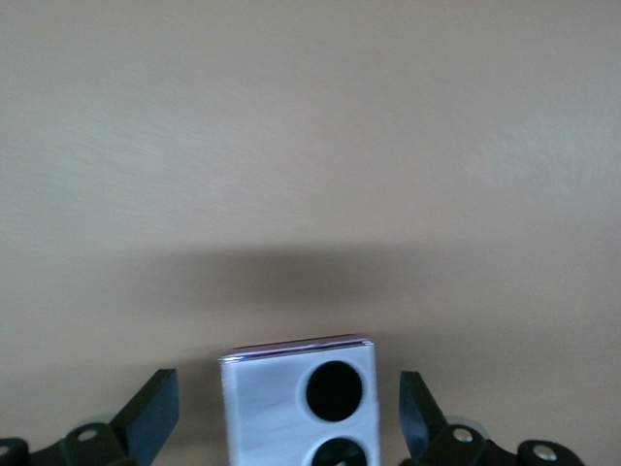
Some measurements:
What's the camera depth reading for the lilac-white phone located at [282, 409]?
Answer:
17.5 cm or so.
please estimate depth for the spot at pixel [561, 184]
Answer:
Around 22.4 cm.
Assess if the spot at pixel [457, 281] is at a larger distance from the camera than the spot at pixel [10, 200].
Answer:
yes
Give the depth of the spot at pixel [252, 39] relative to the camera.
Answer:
That's 18.8 cm.
